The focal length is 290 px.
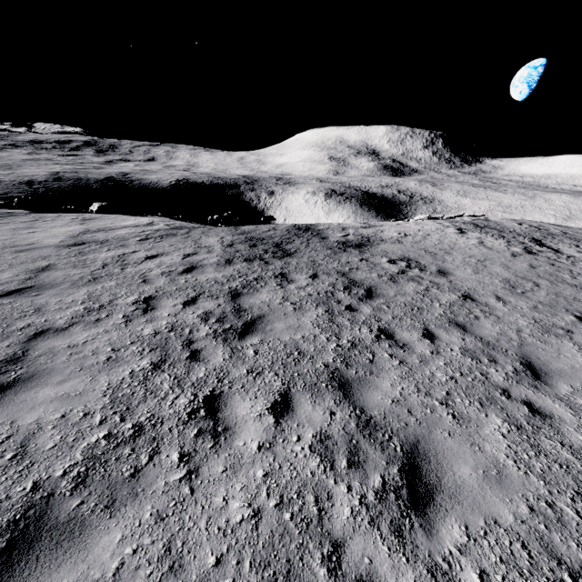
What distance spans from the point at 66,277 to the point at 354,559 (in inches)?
364

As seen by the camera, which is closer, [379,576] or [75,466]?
[379,576]

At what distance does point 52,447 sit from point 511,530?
204 inches

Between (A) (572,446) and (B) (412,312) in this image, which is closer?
(A) (572,446)

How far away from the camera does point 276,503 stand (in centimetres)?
312

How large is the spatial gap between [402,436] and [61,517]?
399cm

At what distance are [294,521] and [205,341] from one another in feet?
11.9

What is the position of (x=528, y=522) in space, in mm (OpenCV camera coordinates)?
(2530, 2462, 3096)

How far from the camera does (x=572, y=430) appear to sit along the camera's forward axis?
436cm

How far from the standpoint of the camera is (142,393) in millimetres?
4453

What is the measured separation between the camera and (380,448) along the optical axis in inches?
152

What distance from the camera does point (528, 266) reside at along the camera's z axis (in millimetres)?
12695

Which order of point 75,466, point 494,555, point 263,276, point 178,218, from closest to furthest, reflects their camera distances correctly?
point 494,555, point 75,466, point 263,276, point 178,218

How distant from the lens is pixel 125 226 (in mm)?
14703

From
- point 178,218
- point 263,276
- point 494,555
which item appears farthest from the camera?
point 178,218

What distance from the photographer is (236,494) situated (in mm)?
3166

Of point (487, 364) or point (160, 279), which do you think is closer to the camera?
point (487, 364)

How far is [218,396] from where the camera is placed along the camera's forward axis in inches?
176

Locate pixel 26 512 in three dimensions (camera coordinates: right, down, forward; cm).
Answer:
(-257, 215, 283)

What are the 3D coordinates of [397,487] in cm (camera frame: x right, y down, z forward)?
(124, 228, 337)

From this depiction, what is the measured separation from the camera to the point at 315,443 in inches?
151

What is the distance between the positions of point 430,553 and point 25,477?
166 inches

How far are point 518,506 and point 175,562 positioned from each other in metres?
3.63
